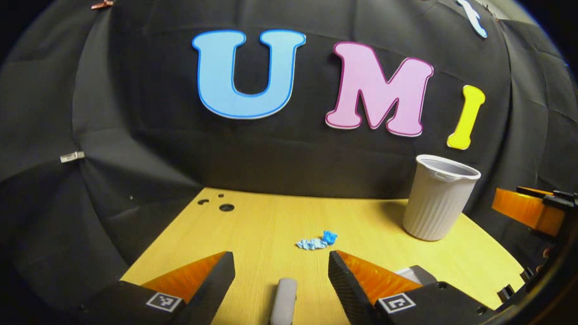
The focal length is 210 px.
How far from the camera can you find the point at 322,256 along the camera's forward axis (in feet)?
1.48

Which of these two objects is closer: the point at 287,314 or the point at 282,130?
the point at 287,314

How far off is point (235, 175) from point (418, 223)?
614mm

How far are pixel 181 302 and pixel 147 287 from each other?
0.03 meters

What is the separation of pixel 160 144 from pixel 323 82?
1.899 ft

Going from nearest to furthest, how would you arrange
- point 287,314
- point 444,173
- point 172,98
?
point 287,314, point 444,173, point 172,98

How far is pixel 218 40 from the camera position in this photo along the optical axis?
0.46 m

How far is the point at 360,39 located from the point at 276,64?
10.54 inches

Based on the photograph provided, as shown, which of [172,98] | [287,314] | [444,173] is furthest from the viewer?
[172,98]

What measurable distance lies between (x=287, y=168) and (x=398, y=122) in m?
0.40

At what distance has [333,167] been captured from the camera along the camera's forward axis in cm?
66.2

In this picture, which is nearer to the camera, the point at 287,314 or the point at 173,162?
the point at 287,314

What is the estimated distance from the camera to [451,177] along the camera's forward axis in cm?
37.3

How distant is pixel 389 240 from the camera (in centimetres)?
51.2

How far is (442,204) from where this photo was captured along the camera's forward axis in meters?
0.42

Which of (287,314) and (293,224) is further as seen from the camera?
(293,224)

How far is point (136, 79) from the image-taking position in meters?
0.49

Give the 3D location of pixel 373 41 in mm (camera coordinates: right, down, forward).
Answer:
(257, -407, 471)

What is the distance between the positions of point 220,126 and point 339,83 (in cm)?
38.5

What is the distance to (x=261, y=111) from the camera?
0.56 metres

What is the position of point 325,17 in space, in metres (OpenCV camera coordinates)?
(0.109, -0.474, 0.443)

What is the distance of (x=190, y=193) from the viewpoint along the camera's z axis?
2.330ft

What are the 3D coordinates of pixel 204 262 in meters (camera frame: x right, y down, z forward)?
(-0.060, 0.082, 0.122)
